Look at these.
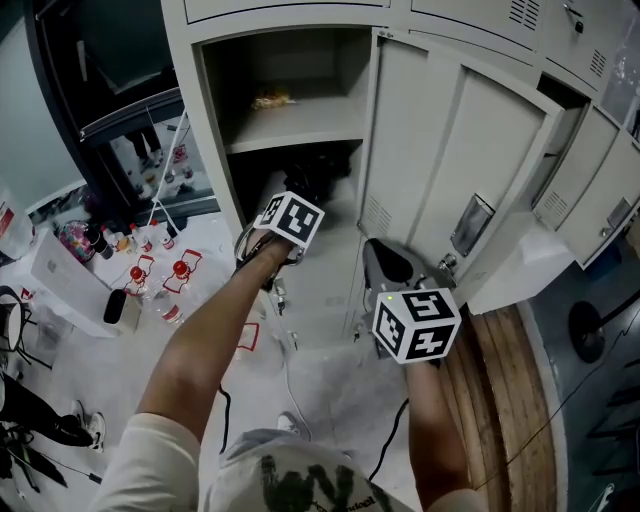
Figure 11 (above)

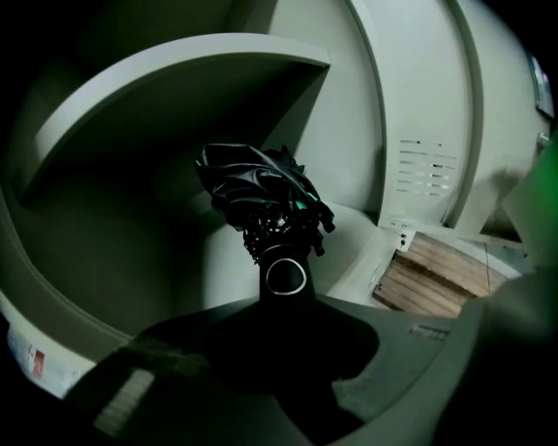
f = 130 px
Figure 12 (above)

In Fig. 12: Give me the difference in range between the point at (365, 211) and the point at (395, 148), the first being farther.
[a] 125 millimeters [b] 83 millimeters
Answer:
b
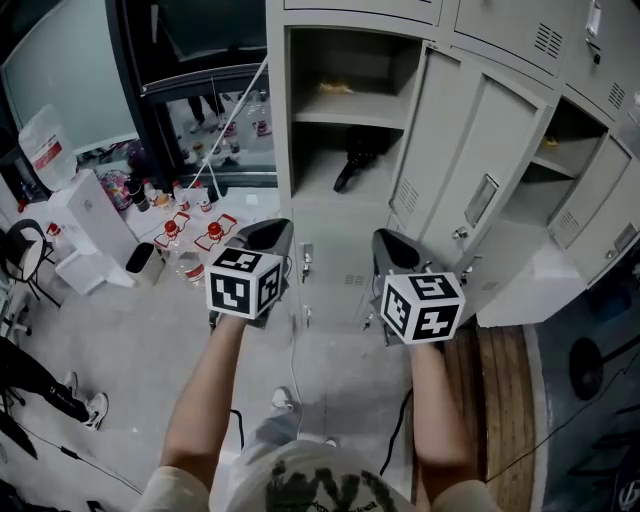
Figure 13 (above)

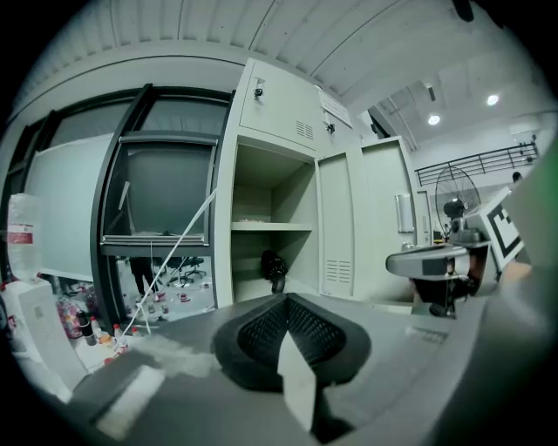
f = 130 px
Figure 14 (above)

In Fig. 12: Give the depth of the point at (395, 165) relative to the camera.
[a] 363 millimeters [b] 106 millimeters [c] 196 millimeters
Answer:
b
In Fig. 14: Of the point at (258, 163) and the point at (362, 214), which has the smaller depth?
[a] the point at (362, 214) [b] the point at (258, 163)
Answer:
a
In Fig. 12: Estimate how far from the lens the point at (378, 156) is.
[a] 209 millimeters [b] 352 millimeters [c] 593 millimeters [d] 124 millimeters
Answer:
d
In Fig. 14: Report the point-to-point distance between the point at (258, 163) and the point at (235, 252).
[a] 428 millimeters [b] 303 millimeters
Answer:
a
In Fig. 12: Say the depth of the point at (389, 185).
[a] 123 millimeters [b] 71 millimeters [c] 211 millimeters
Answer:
a
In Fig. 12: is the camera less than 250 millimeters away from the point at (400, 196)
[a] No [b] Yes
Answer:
b
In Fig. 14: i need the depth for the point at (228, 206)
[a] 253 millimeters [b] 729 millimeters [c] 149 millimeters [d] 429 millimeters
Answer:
a
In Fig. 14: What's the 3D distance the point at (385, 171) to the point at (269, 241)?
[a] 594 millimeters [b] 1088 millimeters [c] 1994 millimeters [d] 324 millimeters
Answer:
a
